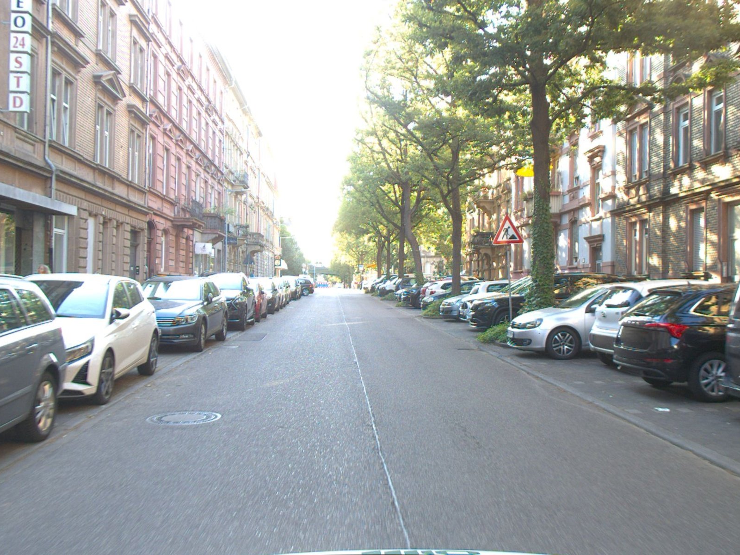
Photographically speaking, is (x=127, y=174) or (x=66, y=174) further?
(x=127, y=174)

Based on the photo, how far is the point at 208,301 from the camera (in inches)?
630

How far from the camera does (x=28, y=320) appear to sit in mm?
6815

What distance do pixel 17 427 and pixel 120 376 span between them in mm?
3051

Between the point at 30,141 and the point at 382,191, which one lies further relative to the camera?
the point at 382,191

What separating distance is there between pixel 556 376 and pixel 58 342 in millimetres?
7715

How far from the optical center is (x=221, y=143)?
53.0m

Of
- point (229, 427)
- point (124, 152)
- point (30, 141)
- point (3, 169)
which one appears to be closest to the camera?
point (229, 427)

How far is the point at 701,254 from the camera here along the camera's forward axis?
24.5 meters

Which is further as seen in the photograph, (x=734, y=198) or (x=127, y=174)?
(x=127, y=174)

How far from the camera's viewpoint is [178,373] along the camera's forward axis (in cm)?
1190

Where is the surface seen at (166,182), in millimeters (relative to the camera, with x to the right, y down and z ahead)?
(-9921, -4388, 36491)

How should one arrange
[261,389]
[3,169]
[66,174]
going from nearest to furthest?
[261,389], [3,169], [66,174]

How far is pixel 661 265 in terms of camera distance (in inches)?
1059

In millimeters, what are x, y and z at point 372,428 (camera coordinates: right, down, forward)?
(24, 1417, 7333)

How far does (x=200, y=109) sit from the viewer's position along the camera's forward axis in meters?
44.3

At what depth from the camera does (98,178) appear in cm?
2534

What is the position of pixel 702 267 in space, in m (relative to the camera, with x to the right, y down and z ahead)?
(10.97, -0.32, 24.51)

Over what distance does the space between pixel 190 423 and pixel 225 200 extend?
49.5m

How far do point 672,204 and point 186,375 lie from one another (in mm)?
20384

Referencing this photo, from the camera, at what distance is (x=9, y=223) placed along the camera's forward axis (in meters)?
18.8

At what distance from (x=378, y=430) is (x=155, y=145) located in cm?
2914

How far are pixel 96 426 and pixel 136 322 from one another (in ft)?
9.56
